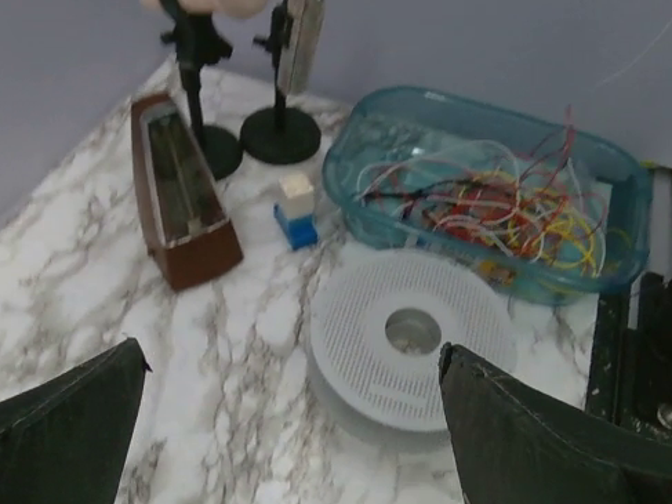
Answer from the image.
In the pointing direction, the distance still to close between the jaws and the grey spool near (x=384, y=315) is 0.241 metres.
To line up with the grey spool, the gripper must shift right.
